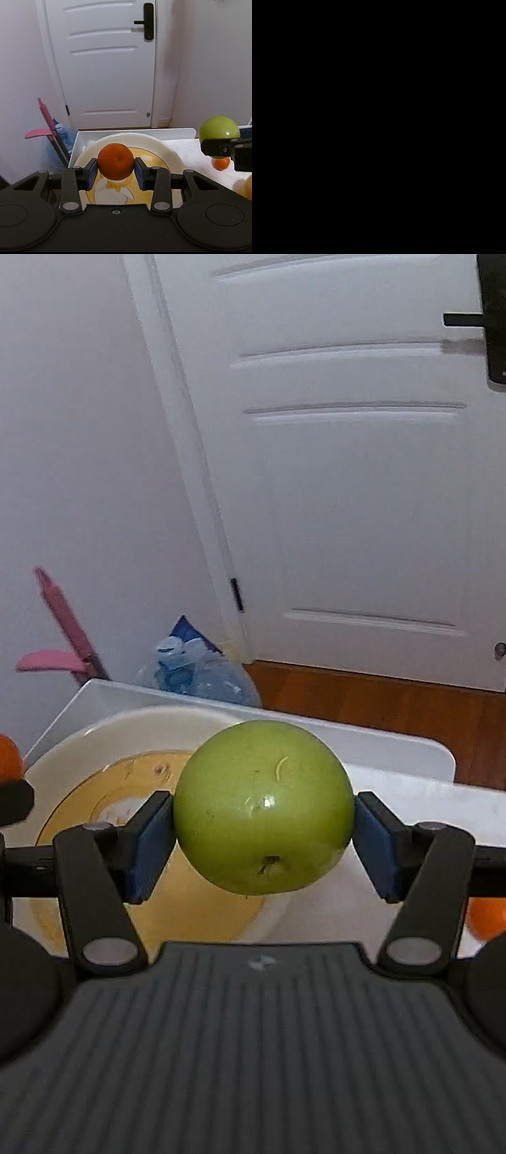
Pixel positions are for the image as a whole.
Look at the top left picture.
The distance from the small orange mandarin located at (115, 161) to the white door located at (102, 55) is 1056 millimeters.
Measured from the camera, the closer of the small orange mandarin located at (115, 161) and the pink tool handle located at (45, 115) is the small orange mandarin.
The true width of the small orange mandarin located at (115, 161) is 34 millimeters.
